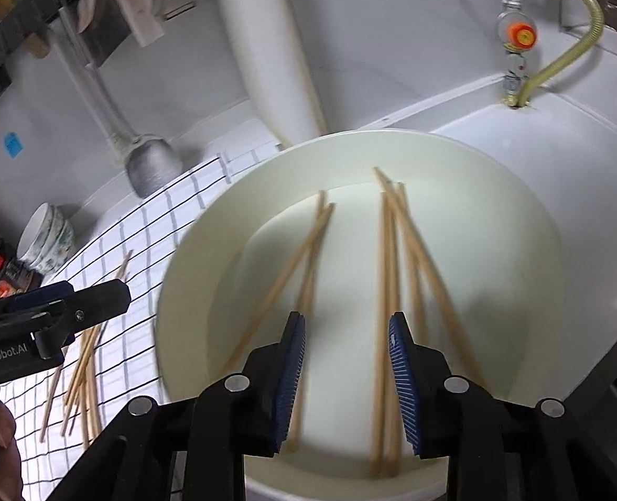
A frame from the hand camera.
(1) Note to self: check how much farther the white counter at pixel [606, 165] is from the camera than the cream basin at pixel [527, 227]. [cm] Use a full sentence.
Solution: Along the optical axis, the white counter at pixel [606, 165] is offset behind the cream basin at pixel [527, 227] by 6.7 cm.
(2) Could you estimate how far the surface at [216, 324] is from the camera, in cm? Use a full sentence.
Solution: The camera is separated from the surface at [216, 324] by 27.3 cm.
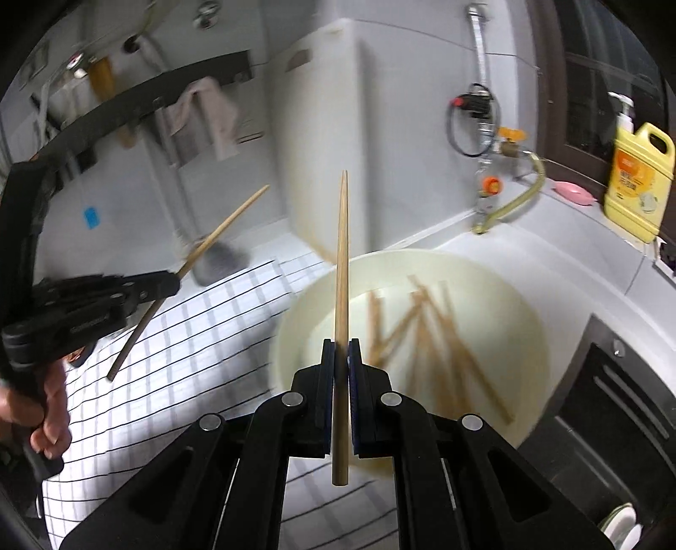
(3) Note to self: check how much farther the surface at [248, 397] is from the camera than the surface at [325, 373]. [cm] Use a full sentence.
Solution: Along the optical axis, the surface at [248, 397] is offset behind the surface at [325, 373] by 19.7 cm.
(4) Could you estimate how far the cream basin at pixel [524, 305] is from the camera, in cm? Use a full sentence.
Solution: The camera is separated from the cream basin at pixel [524, 305] by 25.0 cm.
